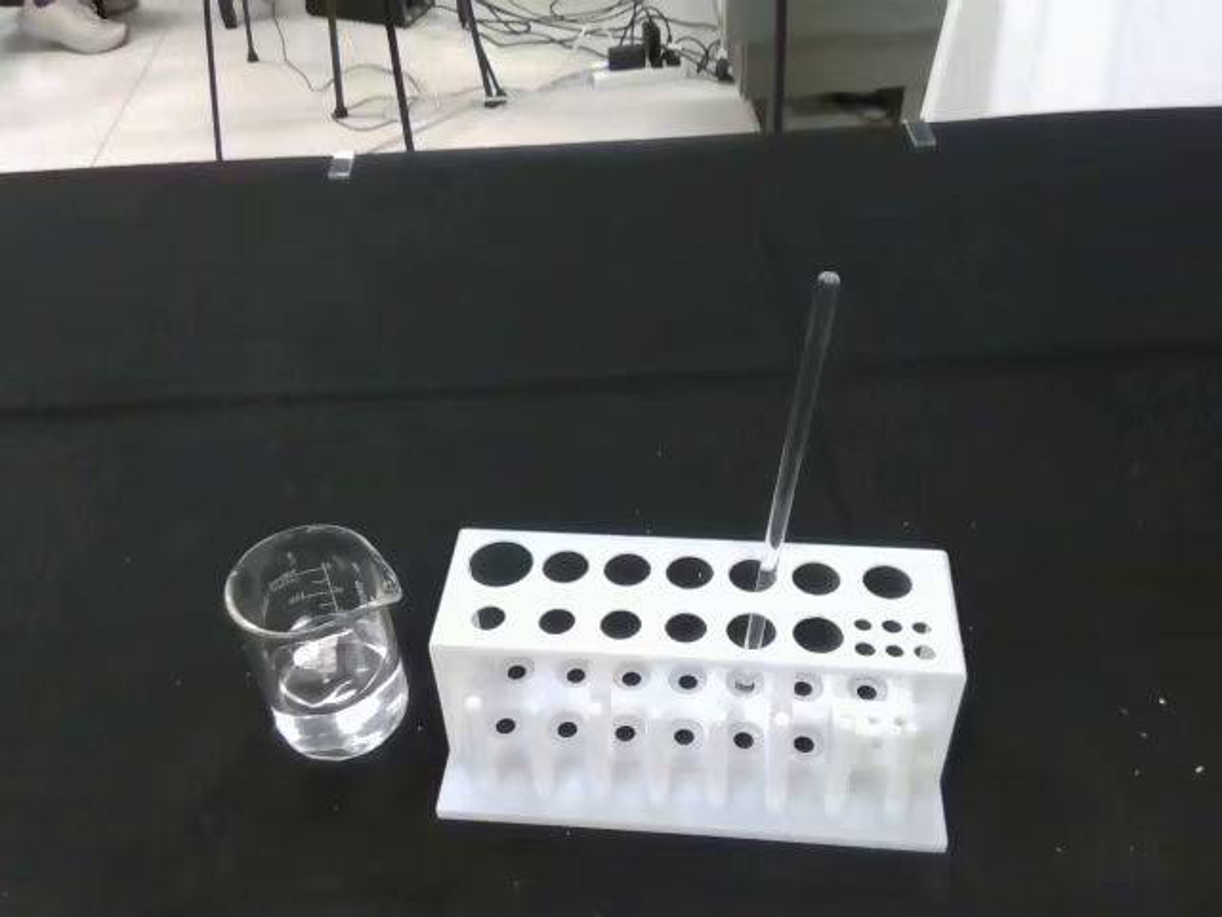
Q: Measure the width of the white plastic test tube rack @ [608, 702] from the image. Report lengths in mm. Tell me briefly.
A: To fit around the white plastic test tube rack @ [608, 702], the fingers should spread 131 mm.
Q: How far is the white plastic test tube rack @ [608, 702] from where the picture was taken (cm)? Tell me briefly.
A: The distance from the camera to the white plastic test tube rack @ [608, 702] is 52.0 cm.
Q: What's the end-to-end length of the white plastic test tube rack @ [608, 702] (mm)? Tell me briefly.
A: The actual length of the white plastic test tube rack @ [608, 702] is close to 226 mm.
